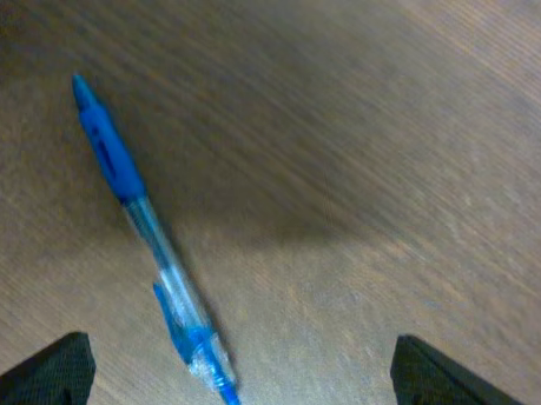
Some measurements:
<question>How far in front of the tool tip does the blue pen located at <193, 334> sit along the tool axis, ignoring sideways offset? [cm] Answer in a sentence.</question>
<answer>Along the gripper's pointing direction, the blue pen located at <193, 334> lies ahead of the fingertips by 3.9 centimeters.</answer>
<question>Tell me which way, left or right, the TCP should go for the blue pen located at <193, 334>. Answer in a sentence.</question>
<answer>Measured against the claw, the blue pen located at <193, 334> lies left.</answer>
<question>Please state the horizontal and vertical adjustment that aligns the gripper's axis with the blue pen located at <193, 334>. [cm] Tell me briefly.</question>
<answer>Go 1.9 centimeters left and 3.1 centimeters down.</answer>
